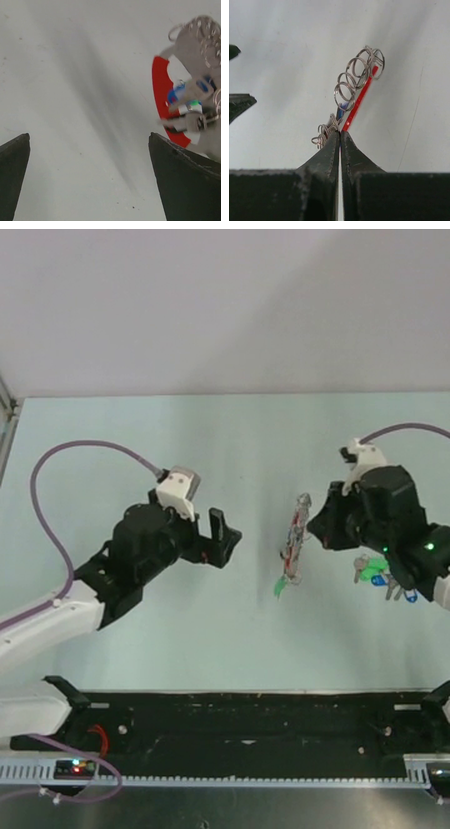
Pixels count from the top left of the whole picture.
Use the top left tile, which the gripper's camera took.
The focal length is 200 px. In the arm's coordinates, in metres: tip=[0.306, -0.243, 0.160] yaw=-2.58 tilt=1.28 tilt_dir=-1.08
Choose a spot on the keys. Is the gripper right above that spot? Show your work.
Keys: pixel (191, 96)
Where the gripper would land: (63, 167)
Error right in the picture ≈ 0.113 m
Error up in the picture ≈ 0.057 m
Picture right, in the arm's axes = (cos(yaw), sin(yaw)) = (cos(-2.58), sin(-2.58)) = (-0.846, -0.533)
Picture up, in the arm's axes = (-sin(yaw), cos(yaw)) = (0.533, -0.846)
Move = error right · picture right + error up · picture up = 0.113 · (-0.846, -0.533) + 0.057 · (0.533, -0.846) = (-0.065, -0.108) m
Goal = tip + move = (0.306, -0.243) + (-0.065, -0.108) = (0.241, -0.351) m
Distance to move = √((-0.065)² + (-0.108)²) = 0.126 m
Lined up (within 0.02 m)? 0.126 ≥ 0.02, so no
